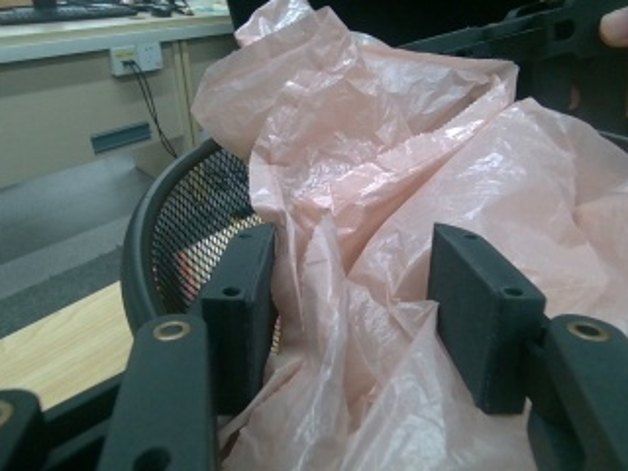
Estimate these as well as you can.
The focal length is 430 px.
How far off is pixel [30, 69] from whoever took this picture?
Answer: 120.6 cm.
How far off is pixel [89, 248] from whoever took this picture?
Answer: 157.5 cm.
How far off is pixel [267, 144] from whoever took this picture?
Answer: 16.1 cm.
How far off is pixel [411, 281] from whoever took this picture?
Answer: 11.5 cm.
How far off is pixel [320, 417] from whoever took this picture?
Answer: 8.1 cm.
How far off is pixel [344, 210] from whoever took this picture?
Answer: 13.8 cm.
